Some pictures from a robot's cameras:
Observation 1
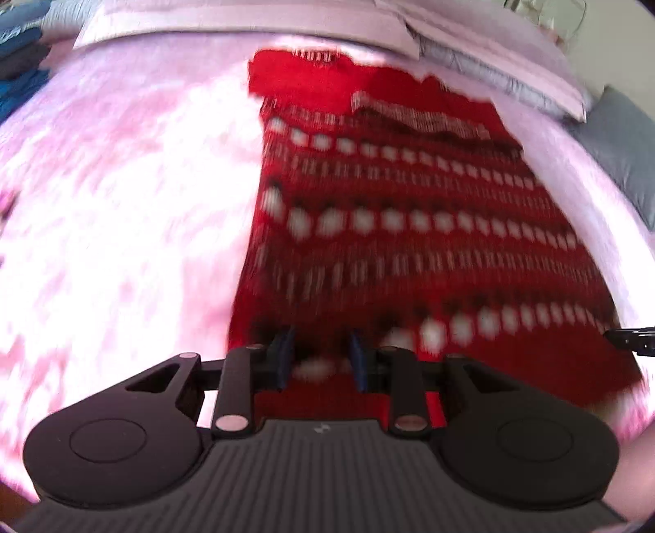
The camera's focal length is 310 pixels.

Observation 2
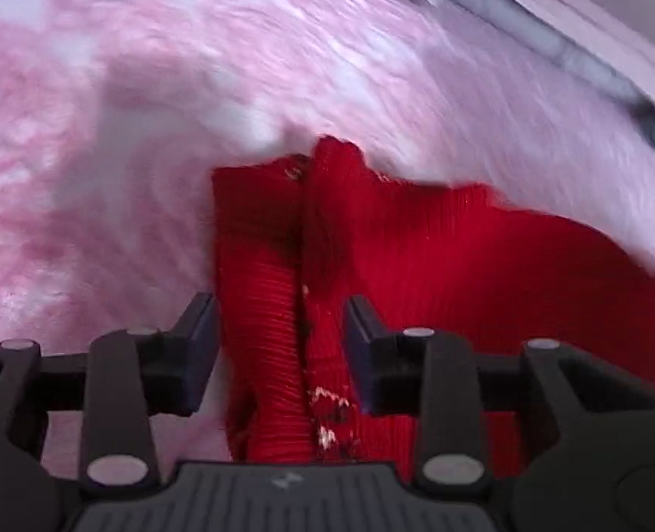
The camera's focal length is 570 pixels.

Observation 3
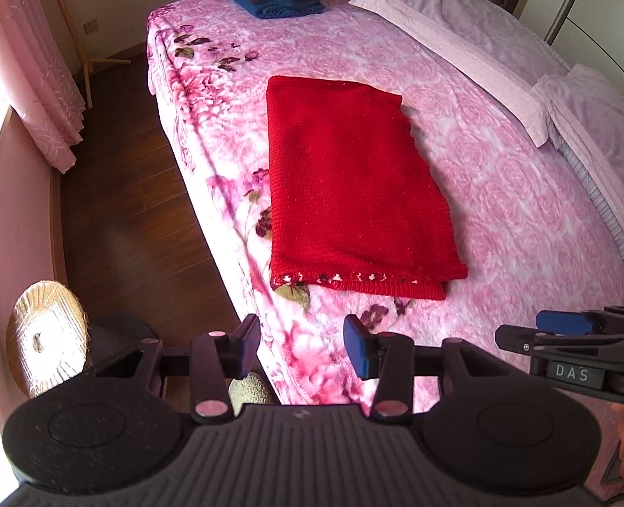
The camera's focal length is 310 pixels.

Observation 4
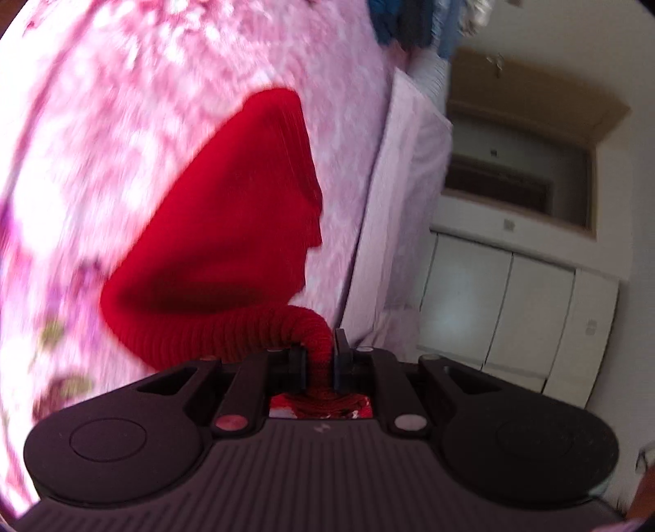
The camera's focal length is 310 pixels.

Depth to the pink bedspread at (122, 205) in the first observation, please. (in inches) 6.9 inches.
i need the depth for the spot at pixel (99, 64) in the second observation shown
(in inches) 11.8 inches.
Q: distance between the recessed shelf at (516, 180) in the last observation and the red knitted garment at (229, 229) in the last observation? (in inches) 143.7 inches.
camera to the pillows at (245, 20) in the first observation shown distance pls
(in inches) 18.0 inches.
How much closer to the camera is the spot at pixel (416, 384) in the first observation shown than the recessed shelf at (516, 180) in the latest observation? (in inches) 111.9 inches.
